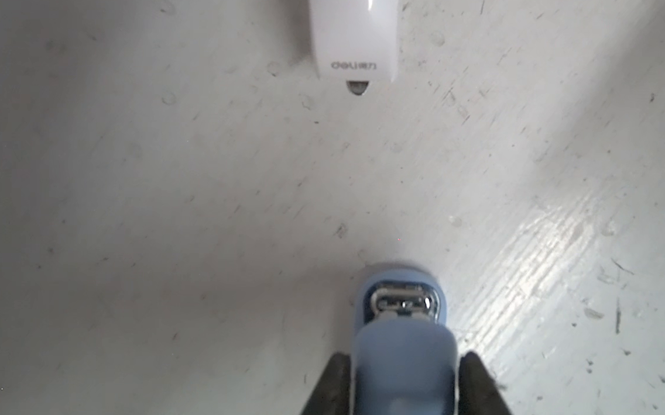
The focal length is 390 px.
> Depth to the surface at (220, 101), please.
Roughly 4.8 inches.
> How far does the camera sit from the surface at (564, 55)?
That's 4.2 inches.
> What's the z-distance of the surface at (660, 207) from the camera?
That's 4.4 inches.
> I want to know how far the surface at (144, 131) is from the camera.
Depth: 5.0 inches.
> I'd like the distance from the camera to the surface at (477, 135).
Roughly 4.5 inches.
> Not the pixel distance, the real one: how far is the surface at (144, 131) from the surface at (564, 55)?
5.0 inches
